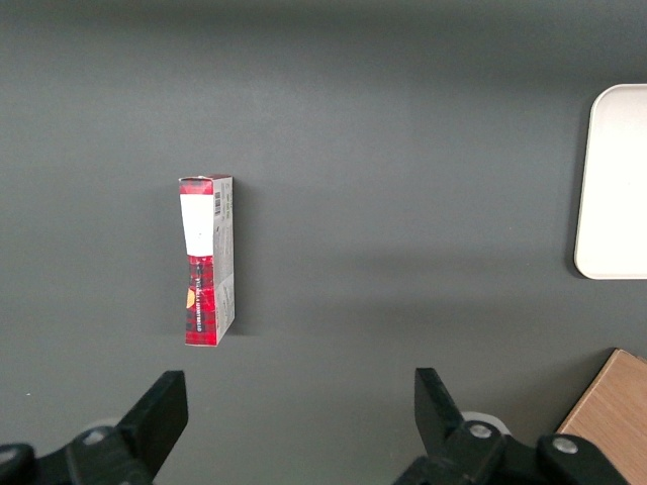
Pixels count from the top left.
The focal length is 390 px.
Can you tell how far the point at (224, 345) is from the camera?
Answer: approximately 57.9 cm
How far into the scene is the point at (610, 230), counting from the camera?
Answer: approximately 54.2 cm
Where along the depth axis is the point at (248, 43), counting from the camera?
Answer: approximately 49.4 cm
Give the depth of the point at (107, 165) relative to the camera.
Answer: approximately 51.7 cm
The point at (242, 200) — depth?
Answer: approximately 53.0 cm
Camera distance of the point at (286, 158)?
Answer: approximately 52.0 cm
Give me the direct distance from the point at (242, 200) to the point at (233, 254).
Answer: approximately 7.5 cm
What depth would a depth sensor at the camera report for the point at (233, 254)?
Answer: approximately 54.0 cm
